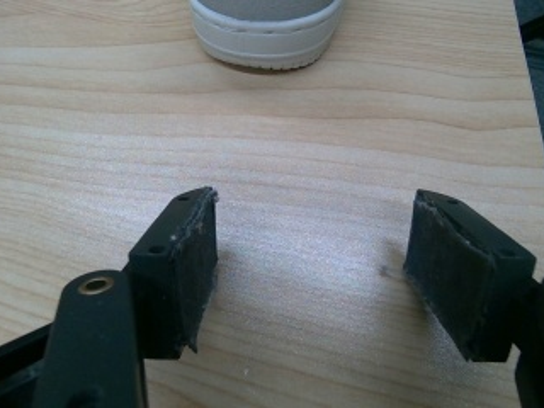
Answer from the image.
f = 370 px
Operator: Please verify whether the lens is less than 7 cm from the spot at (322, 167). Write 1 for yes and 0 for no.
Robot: 0
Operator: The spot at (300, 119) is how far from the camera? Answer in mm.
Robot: 134 mm
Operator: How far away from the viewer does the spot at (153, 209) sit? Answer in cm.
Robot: 11.7 cm
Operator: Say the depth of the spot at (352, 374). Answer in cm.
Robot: 9.3 cm
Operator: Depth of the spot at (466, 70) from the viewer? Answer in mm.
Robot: 146 mm
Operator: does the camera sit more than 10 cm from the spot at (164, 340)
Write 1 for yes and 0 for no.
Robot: 0
